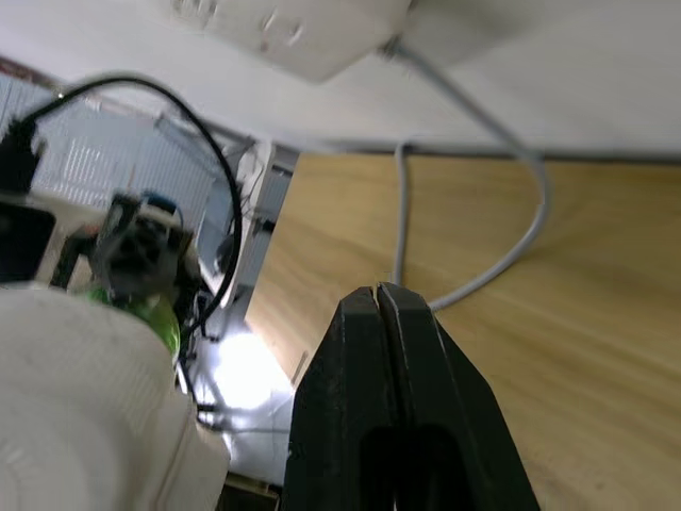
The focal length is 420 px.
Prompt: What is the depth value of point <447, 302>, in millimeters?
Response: 324 mm

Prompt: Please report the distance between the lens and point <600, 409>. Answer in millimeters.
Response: 216 mm

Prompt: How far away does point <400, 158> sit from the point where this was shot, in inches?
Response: 16.8 in

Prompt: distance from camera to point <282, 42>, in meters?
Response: 0.167 m

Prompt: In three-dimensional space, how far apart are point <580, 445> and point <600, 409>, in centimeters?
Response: 2.3 cm

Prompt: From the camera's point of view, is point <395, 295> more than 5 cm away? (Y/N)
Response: Y

